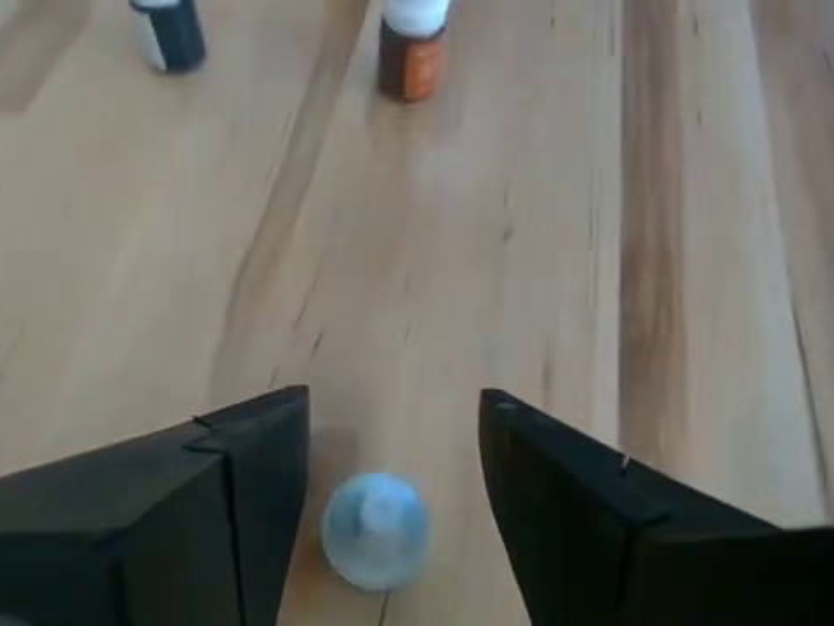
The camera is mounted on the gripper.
Getting the brown bottle seen at 414,49 to the dark bottle seen at 167,32 means moving it which way on screen, right or left?
a) left
b) right
a
Which vertical direction in image space increases the gripper's clearance from the brown bottle seen at 414,49?
a) up
b) down
b
